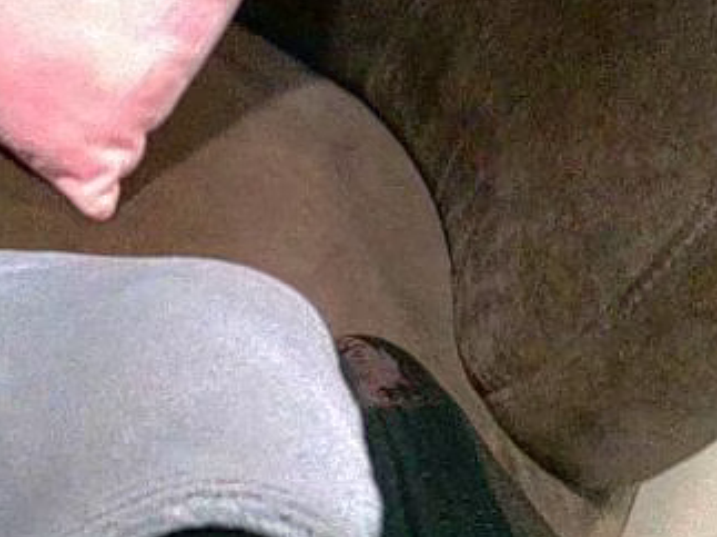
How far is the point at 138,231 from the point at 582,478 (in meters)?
0.284

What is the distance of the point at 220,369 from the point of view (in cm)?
7.0

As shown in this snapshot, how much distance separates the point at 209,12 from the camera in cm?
50.2

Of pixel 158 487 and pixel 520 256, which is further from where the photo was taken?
pixel 520 256

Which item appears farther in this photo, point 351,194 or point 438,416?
point 351,194

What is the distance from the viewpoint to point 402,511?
0.067m

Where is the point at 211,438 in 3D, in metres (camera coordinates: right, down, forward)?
(-0.011, 0.012, 0.064)

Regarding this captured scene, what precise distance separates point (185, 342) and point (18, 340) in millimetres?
17

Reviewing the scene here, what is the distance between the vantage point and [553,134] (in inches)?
19.07

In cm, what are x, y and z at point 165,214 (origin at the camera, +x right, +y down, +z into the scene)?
(-11.4, -3.2, 52.0)

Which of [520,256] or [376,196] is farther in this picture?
[376,196]

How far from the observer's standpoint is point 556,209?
18.47 inches

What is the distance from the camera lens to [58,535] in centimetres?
6.1

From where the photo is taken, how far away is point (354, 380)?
79mm

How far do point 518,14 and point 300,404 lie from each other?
0.490 metres

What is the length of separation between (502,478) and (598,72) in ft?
1.384

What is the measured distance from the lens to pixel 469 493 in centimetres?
6.9

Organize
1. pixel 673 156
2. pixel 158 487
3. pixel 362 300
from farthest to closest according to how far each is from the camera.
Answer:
pixel 362 300 → pixel 673 156 → pixel 158 487

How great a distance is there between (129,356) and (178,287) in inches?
0.41

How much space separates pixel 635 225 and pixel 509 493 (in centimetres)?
37.7

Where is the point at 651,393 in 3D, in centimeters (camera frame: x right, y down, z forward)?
(13.6, 6.0, 44.8)

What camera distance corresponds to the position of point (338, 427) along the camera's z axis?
70mm

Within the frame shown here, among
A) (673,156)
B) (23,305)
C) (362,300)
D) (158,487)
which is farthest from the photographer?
(362,300)
